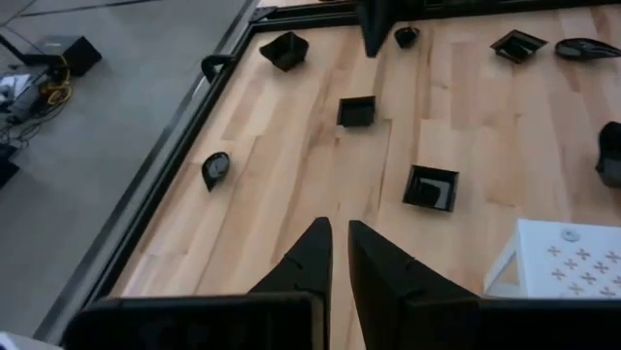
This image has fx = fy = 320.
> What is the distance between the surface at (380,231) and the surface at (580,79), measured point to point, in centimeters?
It's about 38.8 cm.
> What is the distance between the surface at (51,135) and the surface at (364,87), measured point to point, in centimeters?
It's about 268.3 cm.
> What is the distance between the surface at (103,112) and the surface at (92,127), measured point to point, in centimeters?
It's about 15.4 cm.
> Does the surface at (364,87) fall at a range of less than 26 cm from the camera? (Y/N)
N
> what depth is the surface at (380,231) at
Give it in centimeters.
40.8 cm, roughly.
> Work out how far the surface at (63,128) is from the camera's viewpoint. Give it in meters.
It's 2.323 m away.
